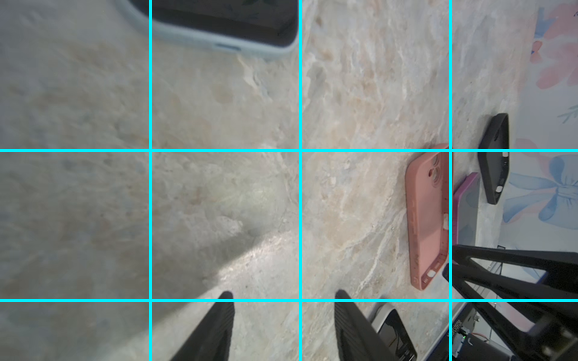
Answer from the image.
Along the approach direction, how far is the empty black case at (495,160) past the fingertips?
23.0 centimeters.
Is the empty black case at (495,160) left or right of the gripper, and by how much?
33.2 centimeters right.
